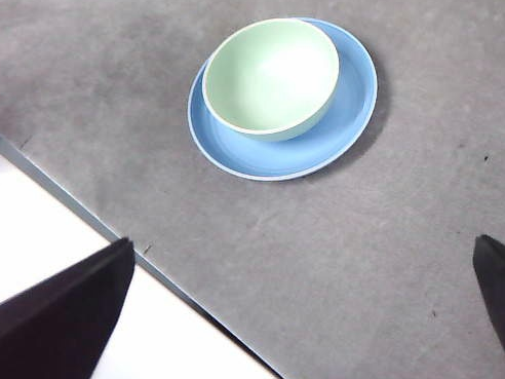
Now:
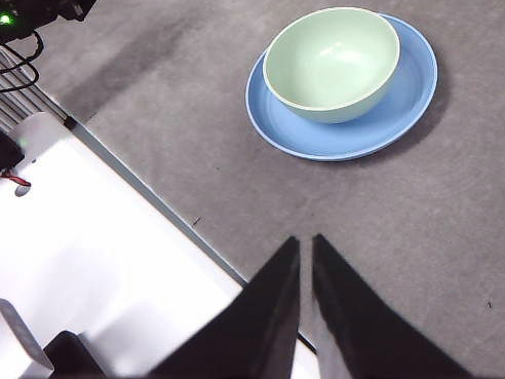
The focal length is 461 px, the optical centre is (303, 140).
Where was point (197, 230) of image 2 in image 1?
[149, 258]
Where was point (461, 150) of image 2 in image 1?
[403, 160]
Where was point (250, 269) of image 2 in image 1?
[206, 295]
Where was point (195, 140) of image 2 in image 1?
[139, 162]
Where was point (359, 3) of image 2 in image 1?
[298, 6]
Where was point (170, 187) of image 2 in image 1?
[118, 215]
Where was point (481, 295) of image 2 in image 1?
[426, 304]
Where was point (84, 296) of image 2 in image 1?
hidden
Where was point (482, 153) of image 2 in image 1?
[423, 162]
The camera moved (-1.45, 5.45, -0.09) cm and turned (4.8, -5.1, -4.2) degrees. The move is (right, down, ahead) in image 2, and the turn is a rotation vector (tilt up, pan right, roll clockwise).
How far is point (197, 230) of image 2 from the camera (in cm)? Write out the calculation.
Same point in image 1: (149, 258)
Lens distortion: small
Corrected for the turn = (149, 258) rotated by (-4.8, 5.1, 4.2) degrees = (181, 286)
Parallax in y = 286 - 230 = 56 px
Pixels from centre = 286 - 140 = 146 px
Depth = (focal length × move down - pixels from centre × move ahead) / parallax = (461 × 5.45 - 146 × (-0.09)) / 56 = (2512.45 - (-13.14)) / 56 = 2525.59 / 56 = 45.1 cm
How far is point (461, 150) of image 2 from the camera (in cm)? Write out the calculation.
Same point in image 1: (403, 160)
Lens distortion: small
Corrected for the turn = (403, 160) rotated by (-4.8, 5.1, 4.2) degrees = (445, 209)
Parallax in y = 209 - 150 = 59 px
Pixels from centre = 209 - 140 = 69 px
Depth = (focal length × move down - pixels from centre × move ahead) / parallax = (461 × 5.45 - 69 × (-0.09)) / 59 = (2512.45 - (-6.21)) / 59 = 2518.66 / 59 = 42.7 cm
